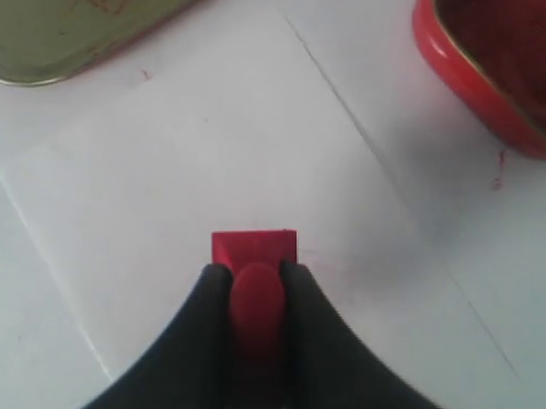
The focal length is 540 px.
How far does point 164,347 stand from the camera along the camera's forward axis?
0.084 meters

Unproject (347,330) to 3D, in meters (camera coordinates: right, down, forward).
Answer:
(0.012, 0.020, 0.089)

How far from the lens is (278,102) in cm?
17.3

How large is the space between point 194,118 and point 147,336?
68mm

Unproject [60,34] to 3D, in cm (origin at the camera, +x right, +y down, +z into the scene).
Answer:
(-6.8, -5.5, 16.8)

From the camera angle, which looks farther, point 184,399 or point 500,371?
point 500,371

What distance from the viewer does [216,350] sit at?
8.6cm

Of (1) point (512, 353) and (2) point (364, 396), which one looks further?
(1) point (512, 353)

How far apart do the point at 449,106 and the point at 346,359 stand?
119 mm

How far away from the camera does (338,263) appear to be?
0.171 m

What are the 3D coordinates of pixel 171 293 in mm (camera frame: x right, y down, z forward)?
(-31, 27, 166)

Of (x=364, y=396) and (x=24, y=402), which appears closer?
(x=364, y=396)

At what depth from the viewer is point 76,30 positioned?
6.63 inches

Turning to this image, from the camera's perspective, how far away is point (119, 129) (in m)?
0.169

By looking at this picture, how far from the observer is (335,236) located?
0.172 meters

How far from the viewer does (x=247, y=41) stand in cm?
17.4

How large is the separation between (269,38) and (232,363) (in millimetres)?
112

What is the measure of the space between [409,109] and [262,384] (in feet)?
0.361

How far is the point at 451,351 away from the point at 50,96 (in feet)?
0.484

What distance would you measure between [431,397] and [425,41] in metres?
0.108

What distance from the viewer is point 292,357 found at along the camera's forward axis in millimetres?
95
